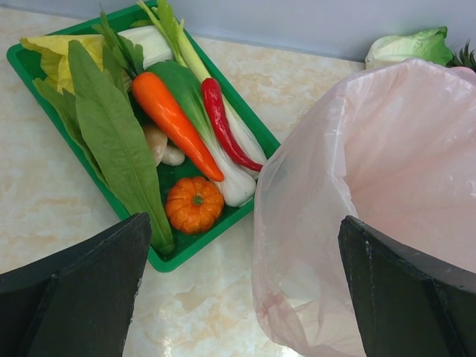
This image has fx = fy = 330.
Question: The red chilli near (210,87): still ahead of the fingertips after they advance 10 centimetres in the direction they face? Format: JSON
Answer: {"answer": true}

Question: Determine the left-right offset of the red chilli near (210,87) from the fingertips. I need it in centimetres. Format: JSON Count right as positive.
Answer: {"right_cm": -4.3}

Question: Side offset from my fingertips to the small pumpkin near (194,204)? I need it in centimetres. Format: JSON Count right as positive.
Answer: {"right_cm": -6.2}

